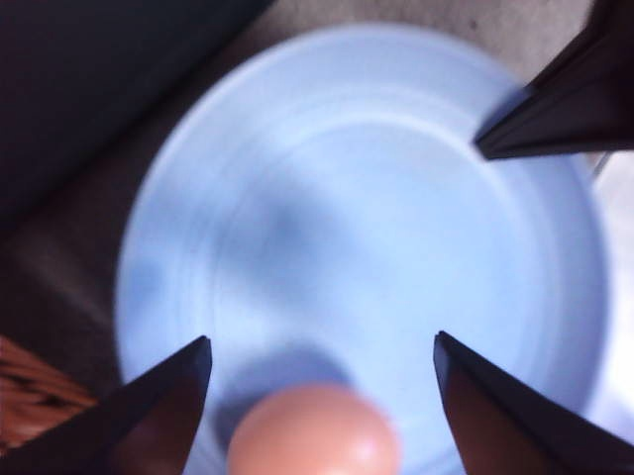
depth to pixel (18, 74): 20.0 centimetres.
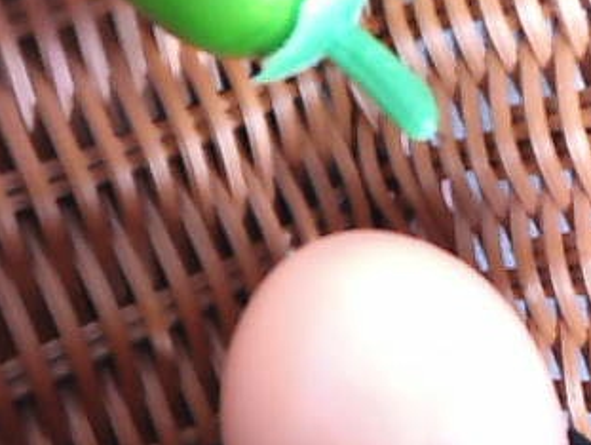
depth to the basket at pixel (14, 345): 12.4 centimetres.
